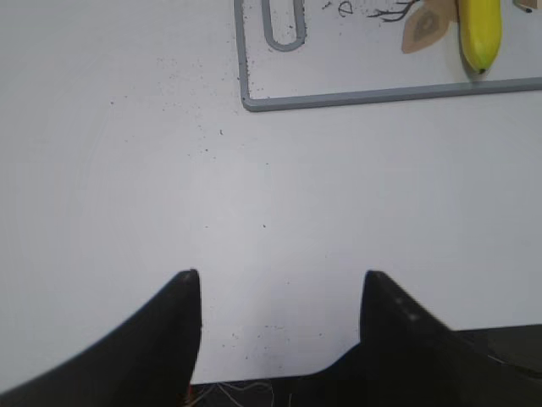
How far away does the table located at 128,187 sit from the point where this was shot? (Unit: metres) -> 0.371
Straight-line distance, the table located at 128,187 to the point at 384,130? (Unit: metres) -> 0.236
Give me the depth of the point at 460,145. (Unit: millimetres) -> 374
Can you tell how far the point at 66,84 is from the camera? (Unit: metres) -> 0.400
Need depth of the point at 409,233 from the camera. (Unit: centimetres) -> 35.3
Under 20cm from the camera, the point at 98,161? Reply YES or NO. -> NO
